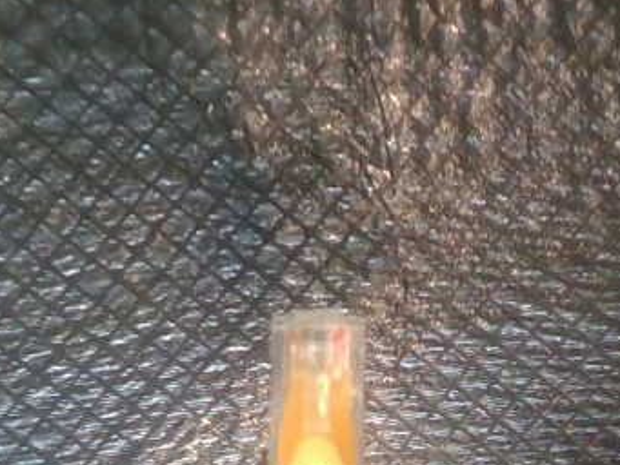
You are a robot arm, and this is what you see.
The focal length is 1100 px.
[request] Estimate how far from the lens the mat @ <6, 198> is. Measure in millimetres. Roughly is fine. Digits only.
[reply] 315
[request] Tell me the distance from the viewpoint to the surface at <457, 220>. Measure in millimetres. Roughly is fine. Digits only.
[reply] 328
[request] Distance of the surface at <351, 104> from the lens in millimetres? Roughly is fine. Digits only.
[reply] 322
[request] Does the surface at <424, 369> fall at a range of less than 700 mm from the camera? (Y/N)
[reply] Y
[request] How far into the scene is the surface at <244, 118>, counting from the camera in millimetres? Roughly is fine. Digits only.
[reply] 319
